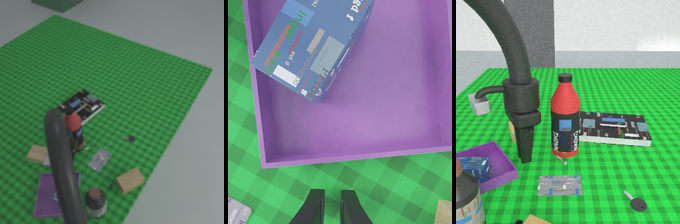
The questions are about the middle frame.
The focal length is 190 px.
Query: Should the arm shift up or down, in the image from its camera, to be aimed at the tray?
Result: Up from the camera's view.
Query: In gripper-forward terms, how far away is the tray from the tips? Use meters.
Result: The tray: 0.007 m.
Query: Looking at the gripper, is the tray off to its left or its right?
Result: Right for the tray.
